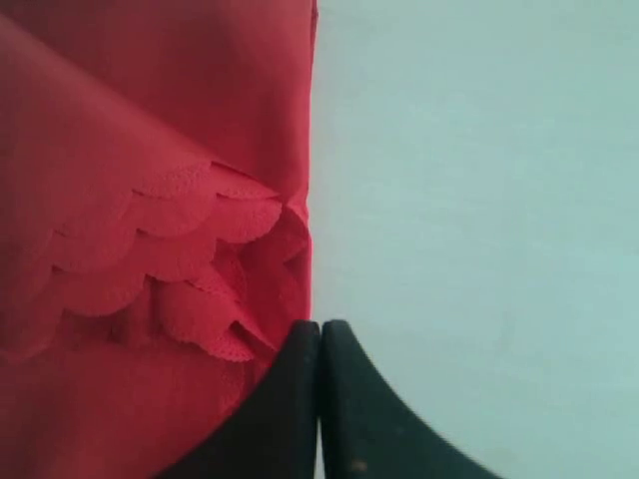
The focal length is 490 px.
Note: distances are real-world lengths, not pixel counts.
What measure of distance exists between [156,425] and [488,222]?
0.193 metres

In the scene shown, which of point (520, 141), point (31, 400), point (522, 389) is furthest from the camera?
point (520, 141)

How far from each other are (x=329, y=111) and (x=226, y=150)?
64mm

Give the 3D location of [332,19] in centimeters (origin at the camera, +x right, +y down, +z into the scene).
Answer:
(0.9, -11.6, 28.6)

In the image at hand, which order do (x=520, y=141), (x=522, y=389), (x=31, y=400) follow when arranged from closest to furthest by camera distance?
(x=31, y=400) < (x=522, y=389) < (x=520, y=141)

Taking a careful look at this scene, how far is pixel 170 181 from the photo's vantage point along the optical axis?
0.243 m

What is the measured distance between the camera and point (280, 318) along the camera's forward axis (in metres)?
0.244

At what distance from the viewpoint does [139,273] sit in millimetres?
236

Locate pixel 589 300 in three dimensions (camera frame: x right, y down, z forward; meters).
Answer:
(0.139, 0.042, 0.254)

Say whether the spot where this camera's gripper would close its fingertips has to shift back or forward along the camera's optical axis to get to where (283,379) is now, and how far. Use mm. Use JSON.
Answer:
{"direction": "back", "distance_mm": 33}

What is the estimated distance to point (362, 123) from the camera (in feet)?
0.900

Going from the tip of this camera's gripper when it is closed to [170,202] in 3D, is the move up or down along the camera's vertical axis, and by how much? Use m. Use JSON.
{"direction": "up", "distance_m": 0.042}

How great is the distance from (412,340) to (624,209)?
0.133 metres

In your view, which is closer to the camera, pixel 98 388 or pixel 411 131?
pixel 98 388

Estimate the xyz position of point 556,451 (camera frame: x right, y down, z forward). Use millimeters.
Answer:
(116, 113, 241)

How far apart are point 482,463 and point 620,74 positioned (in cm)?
22.2

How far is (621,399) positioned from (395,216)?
0.142 meters

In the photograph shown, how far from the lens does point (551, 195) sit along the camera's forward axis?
0.871 feet

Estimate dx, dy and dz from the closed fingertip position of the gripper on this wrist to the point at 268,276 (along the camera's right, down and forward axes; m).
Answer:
(-0.026, -0.005, 0.127)

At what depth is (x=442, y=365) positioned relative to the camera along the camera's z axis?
9.84 inches

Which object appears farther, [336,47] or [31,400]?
[336,47]

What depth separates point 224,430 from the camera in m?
0.072

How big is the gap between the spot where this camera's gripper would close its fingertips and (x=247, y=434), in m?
0.051

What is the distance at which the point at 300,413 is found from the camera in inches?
3.04

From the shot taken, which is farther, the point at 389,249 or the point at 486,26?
the point at 486,26

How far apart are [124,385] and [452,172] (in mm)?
197

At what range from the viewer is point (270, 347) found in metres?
0.238
